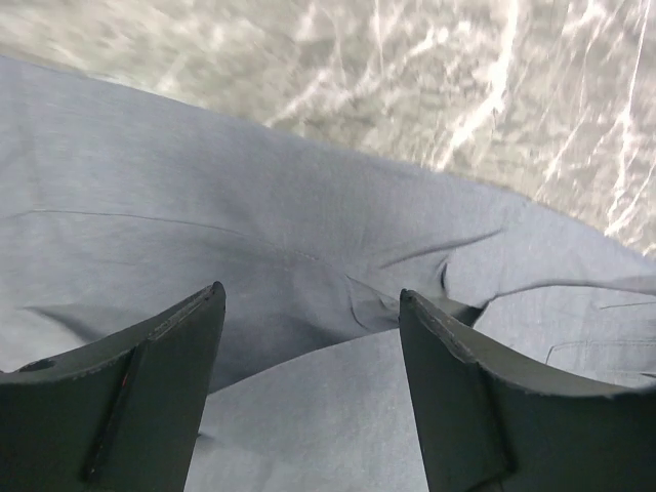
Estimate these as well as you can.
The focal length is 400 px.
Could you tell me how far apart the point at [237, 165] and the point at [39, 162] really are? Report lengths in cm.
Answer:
Around 8.7 centimeters.
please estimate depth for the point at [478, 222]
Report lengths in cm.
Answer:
Around 25.7 centimeters.
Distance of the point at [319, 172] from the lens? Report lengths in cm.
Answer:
Around 21.7 centimeters.
